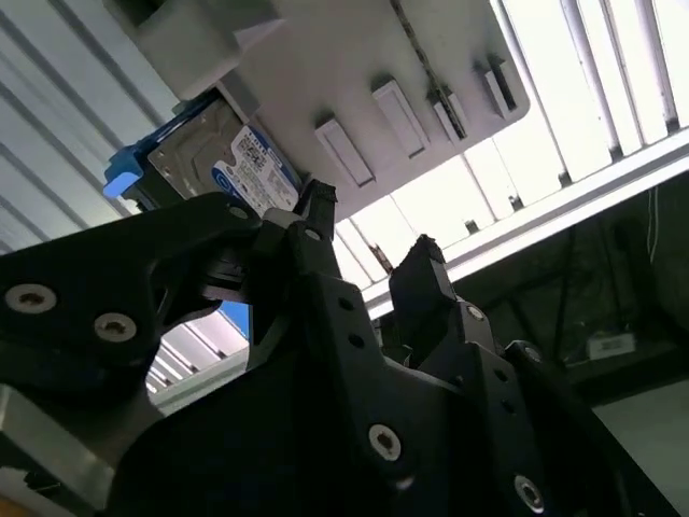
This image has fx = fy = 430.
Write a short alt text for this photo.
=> A black robotic gripper reaches toward a hard drive with a blue holder beside a grey slotted panel.
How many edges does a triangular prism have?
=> Nine edges
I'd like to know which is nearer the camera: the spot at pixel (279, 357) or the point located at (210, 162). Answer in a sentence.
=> It looks like the spot at pixel (279, 357) is nearer.
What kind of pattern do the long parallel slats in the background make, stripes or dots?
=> Stripes
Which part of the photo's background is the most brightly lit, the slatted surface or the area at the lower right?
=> The slatted surface
